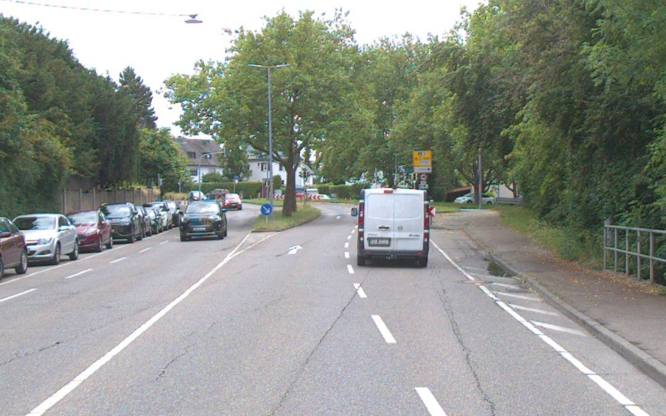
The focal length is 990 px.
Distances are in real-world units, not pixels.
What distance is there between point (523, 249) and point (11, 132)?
16943 mm

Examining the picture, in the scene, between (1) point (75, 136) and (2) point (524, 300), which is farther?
(1) point (75, 136)

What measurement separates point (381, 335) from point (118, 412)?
16.2 ft

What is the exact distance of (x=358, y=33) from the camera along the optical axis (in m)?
65.2

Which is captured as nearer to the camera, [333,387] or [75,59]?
[333,387]

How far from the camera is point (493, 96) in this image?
34385mm

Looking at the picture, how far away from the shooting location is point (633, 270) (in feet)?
74.7

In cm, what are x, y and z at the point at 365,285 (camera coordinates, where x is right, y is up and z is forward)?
(67, -147, 1987)

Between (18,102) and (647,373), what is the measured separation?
27.1 meters

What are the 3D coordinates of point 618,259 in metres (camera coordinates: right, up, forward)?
(6.37, -1.09, 21.83)

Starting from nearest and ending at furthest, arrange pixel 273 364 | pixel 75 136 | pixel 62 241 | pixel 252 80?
pixel 273 364 → pixel 62 241 → pixel 75 136 → pixel 252 80

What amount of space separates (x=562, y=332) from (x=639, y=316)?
142 centimetres

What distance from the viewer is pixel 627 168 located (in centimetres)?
2175

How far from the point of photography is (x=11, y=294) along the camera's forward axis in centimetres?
1918

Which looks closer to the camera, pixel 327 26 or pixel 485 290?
pixel 485 290

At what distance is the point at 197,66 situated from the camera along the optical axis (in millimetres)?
63852

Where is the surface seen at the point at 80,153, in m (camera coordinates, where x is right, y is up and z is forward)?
(-11.19, 2.32, 44.55)

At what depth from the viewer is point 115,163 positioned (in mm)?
60925

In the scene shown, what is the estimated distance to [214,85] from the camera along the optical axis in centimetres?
6260

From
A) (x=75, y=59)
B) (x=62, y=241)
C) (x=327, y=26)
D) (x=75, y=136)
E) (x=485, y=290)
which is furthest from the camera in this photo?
(x=327, y=26)

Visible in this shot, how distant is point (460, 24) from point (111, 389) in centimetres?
3985

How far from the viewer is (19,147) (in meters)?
34.0

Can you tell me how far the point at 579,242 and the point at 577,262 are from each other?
1.51m
